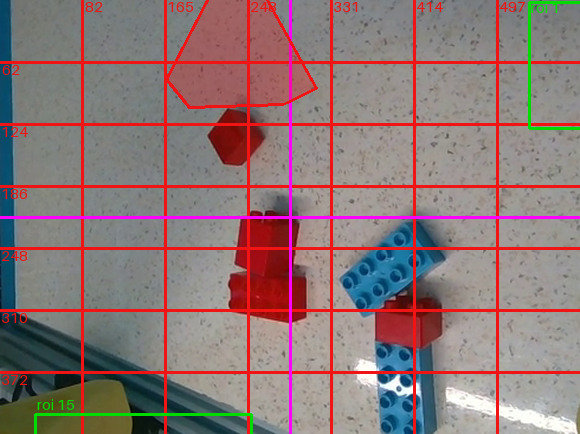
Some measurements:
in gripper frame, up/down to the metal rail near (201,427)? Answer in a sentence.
According to the wrist camera, the metal rail near (201,427) sits relative to the claw's center line at 289 millimetres down.

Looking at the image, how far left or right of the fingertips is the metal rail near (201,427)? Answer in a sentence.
I need to move sideways to line up with the metal rail near (201,427), and the move is 138 millimetres to the left.

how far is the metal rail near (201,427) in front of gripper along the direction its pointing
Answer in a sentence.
Measured along the approach axis, the fingertips are short of the metal rail near (201,427) by 241 millimetres.

